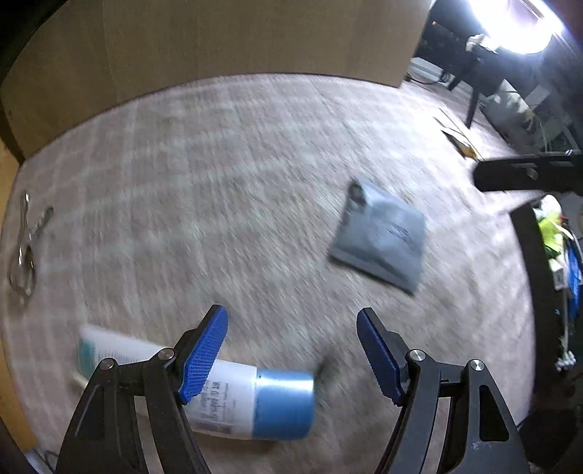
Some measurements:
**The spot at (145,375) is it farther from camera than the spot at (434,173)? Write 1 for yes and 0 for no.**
0

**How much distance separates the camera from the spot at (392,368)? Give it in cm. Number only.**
6.6

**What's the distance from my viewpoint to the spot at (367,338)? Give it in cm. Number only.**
9.4

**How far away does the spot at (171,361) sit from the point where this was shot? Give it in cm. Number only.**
6.7

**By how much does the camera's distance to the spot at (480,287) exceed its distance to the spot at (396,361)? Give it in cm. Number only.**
12.7

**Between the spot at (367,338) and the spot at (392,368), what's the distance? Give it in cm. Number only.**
2.7

